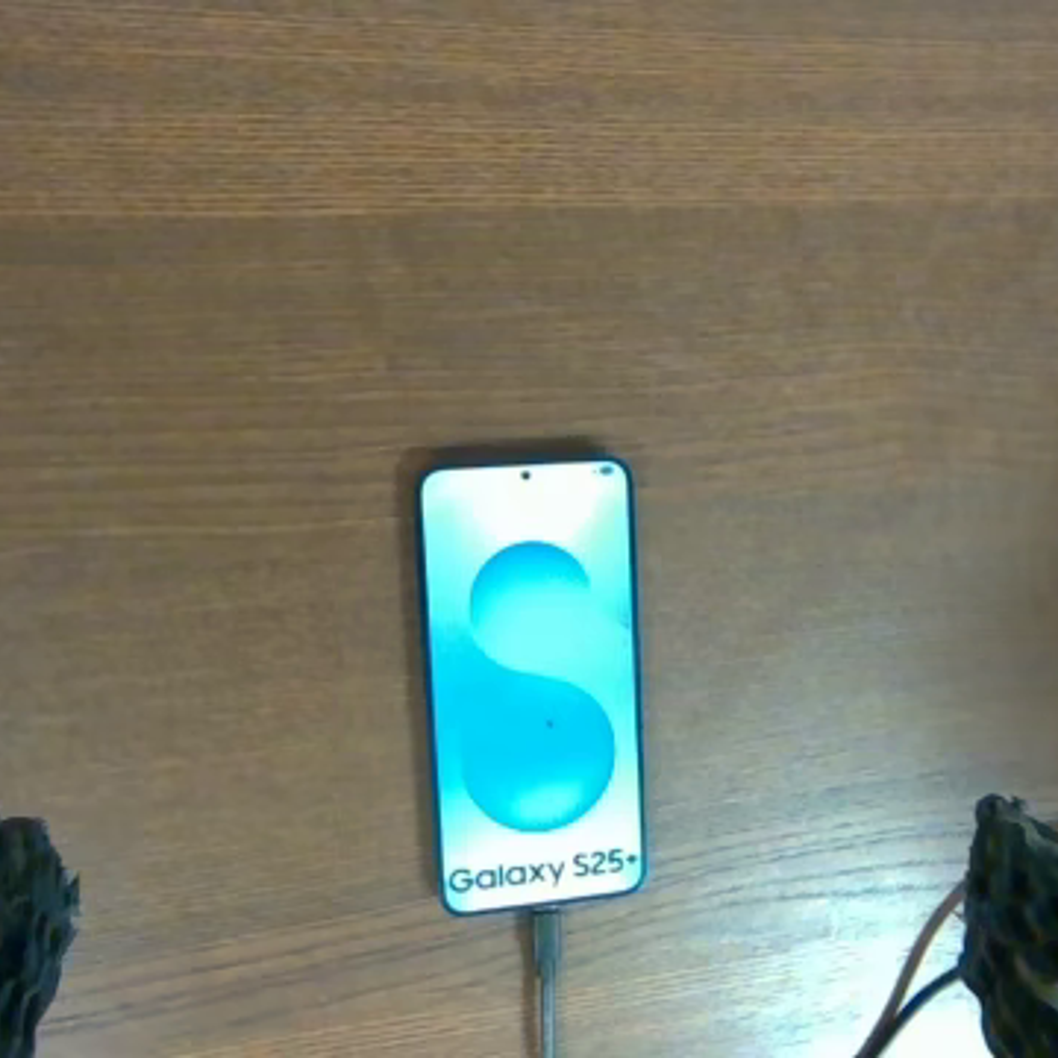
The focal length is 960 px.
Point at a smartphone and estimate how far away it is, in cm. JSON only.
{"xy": [524, 524], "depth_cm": 32.6}
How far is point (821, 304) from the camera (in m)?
0.354
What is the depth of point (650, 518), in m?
0.346
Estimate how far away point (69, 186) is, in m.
0.301
